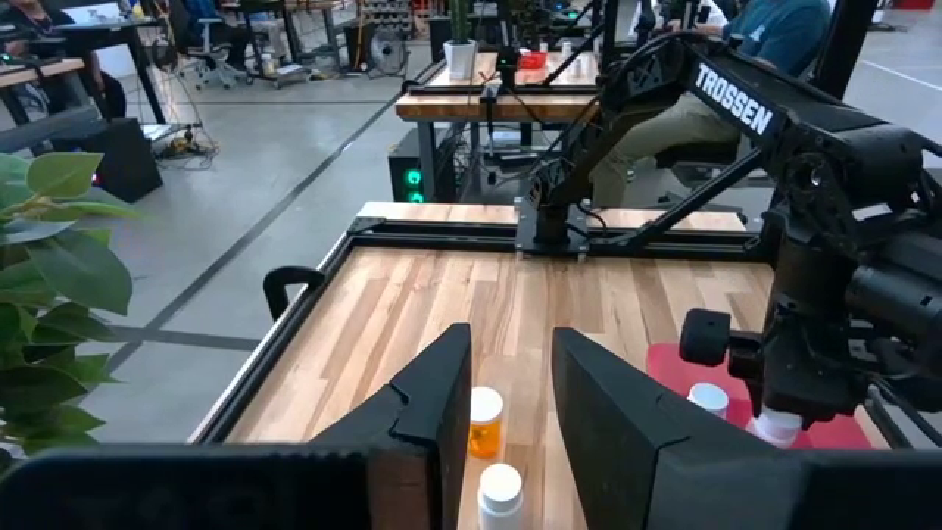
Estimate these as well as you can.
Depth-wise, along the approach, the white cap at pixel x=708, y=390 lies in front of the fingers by twelve inches.
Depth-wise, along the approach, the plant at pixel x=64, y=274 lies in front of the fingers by two inches.
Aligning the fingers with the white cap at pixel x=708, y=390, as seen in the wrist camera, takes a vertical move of nine inches down.
